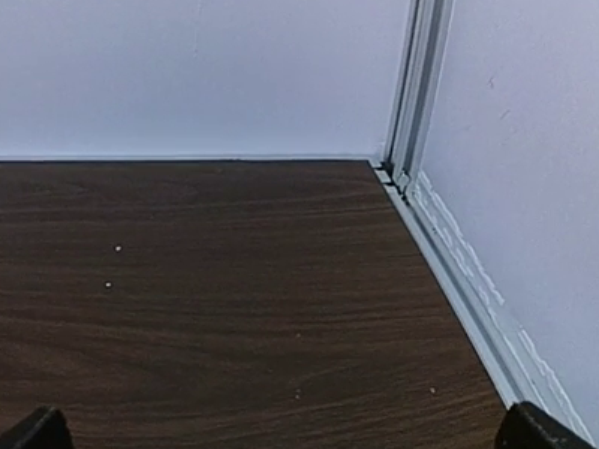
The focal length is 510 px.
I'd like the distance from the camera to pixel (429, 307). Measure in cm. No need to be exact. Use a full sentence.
The camera is separated from pixel (429, 307) by 33 cm.

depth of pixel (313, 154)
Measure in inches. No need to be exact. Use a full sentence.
Pixel (313, 154) appears at a camera distance of 20 in.

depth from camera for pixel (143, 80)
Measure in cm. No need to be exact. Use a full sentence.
Along the camera's viewing axis, pixel (143, 80) is 44 cm out.

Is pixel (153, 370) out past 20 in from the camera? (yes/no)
No

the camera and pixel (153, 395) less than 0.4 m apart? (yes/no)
Yes

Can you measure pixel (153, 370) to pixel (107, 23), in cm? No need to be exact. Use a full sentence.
Measured in 3D, the distance from pixel (153, 370) to pixel (107, 23) is 31 cm.

